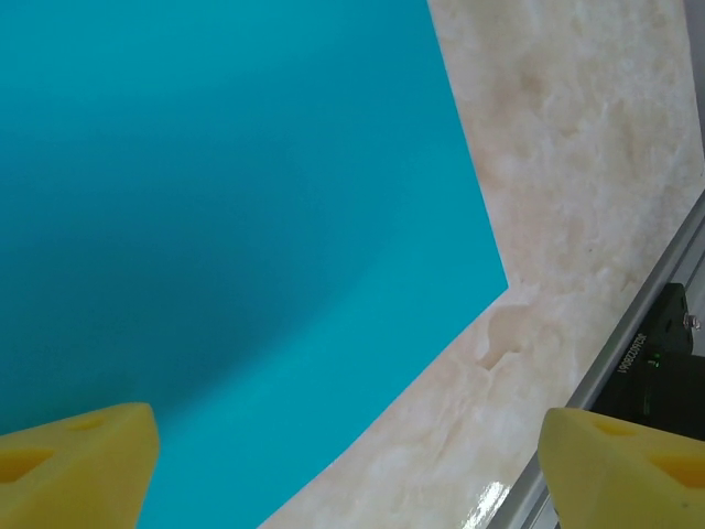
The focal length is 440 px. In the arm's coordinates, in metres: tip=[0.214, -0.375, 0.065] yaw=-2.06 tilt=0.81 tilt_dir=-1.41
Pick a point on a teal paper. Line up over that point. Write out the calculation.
Teal paper: pixel (248, 243)
Going straight down, the gripper lands at: (245, 380)
Gap right in the picture ≈ 0.001 m
Gap up in the picture ≈ 0.041 m
Picture right, in the arm's axes = (cos(yaw), sin(yaw)) = (cos(-2.06), sin(-2.06)) = (-0.470, -0.883)
Picture up, in the arm's axes = (-sin(yaw), cos(yaw)) = (0.883, -0.470)
Move = gap right × picture right + gap up × picture up = 0.001 × (-0.470, -0.883) + 0.041 × (0.883, -0.470) = (0.036, -0.020) m
New position = tip + move = (0.214, -0.375) + (0.036, -0.020) = (0.250, -0.395) m
Distance to move = √(0.036² + (-0.020)²) = 0.041 m
Lined up before moving (within 0.02 m)? 0.041 ≥ 0.02, so no
